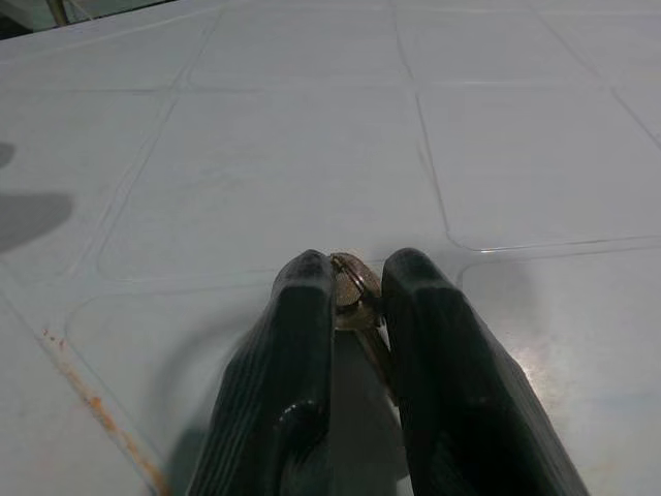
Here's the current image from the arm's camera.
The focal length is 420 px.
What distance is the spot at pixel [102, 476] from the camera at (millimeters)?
83
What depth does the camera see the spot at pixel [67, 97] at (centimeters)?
17.5
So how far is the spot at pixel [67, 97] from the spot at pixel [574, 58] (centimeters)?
24.6
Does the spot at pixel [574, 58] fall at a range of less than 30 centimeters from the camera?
Yes
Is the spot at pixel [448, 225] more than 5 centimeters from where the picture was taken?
Yes
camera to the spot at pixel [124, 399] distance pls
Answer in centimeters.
9.4
